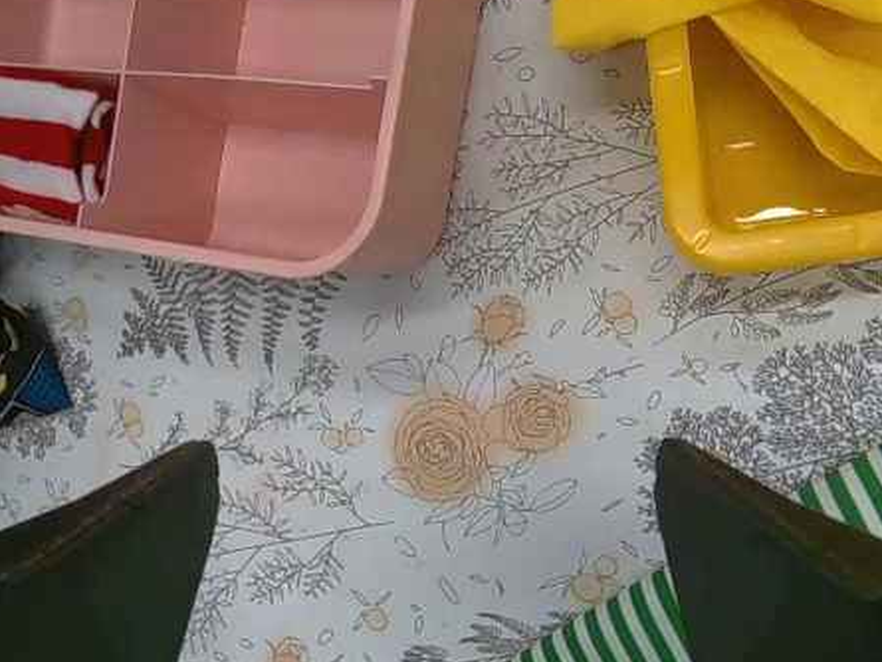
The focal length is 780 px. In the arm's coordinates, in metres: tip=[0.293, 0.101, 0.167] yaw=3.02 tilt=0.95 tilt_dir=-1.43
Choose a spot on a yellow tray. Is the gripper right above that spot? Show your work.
Yellow tray: pixel (740, 173)
Going straight down, the gripper lands at: (578, 421)
Error right in the picture ≈ 0.059 m
Error up in the picture ≈ 0.088 m
Picture right, in the arm's axes = (cos(yaw), sin(yaw)) = (cos(3.02), sin(3.02)) = (-0.993, 0.121)
Picture up, in the arm's axes = (-sin(yaw), cos(yaw)) = (-0.121, -0.993)
Move = error right × picture right + error up × picture up = 0.059 × (-0.993, 0.121) + 0.088 × (-0.121, -0.993) = (-0.069, -0.080) m
Goal = tip + move = (0.293, 0.101) + (-0.069, -0.080) = (0.224, 0.021) m
Distance to move = √((-0.069)² + (-0.080)²) = 0.106 m
Lined up (within 0.02 m)? 0.106 ≥ 0.02, so no
